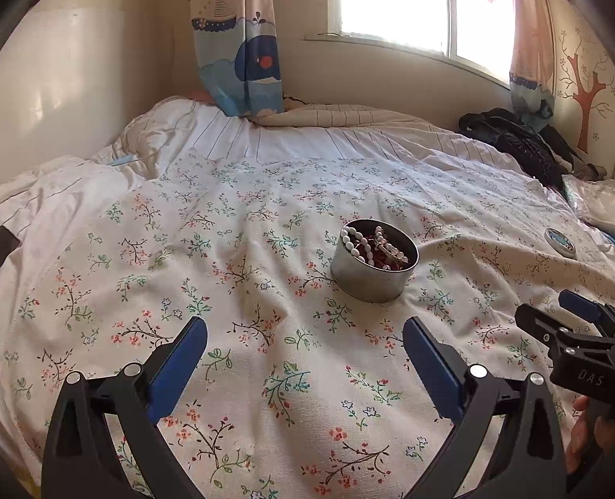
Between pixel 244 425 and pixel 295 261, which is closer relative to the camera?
pixel 244 425

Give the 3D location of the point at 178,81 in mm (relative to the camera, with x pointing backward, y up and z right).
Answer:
(-877, 843, -640)

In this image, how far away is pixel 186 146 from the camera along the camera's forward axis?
0.559 m

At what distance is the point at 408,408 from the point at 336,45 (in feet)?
4.128

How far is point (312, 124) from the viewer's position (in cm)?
85.5

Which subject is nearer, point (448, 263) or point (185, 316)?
point (185, 316)

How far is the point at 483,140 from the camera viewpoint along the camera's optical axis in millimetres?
755

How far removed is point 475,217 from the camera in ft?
1.270

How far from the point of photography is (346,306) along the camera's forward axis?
25.3cm

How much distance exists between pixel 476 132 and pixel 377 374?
3.657 feet

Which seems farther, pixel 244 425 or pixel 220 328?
pixel 220 328

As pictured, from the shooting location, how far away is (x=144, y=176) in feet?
1.572

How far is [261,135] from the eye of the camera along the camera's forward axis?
0.780 m

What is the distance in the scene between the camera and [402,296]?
0.902 feet

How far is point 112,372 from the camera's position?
133mm

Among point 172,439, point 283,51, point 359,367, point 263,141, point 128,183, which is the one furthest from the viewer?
point 283,51

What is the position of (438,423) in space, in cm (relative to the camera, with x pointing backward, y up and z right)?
(-13.9, -14.1, 10.8)

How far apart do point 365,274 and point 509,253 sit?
25.8cm

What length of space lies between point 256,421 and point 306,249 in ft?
0.713

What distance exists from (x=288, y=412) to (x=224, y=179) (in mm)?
431

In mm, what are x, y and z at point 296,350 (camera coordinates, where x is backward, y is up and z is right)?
(-183, -81, -8)

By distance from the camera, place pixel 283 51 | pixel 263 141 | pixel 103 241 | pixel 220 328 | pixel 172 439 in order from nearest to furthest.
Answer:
pixel 172 439 → pixel 220 328 → pixel 103 241 → pixel 263 141 → pixel 283 51

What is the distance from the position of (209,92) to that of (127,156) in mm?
433
